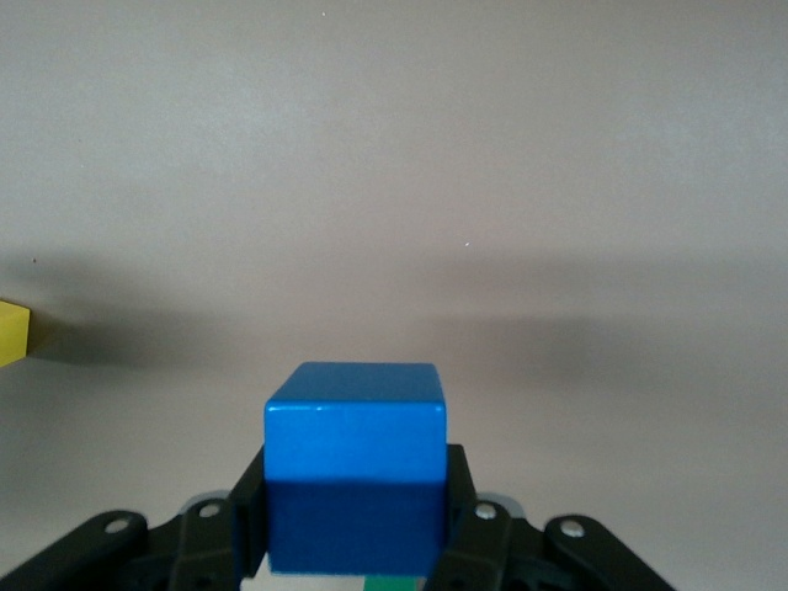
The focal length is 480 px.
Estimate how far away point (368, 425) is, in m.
0.130
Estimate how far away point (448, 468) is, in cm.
13.7
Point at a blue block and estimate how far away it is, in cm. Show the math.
Position in the image: (356, 468)
Edges: (263, 468), (446, 470)
Size in pixels = sqrt((446 - 263)^2 + (470 - 468)^2) = 183 px
True size ≈ 5.1 cm
Distance = focal length * true size / size in pixels = 480 * 5.1 / 183 = 13.4 cm
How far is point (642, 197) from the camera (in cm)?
38.8
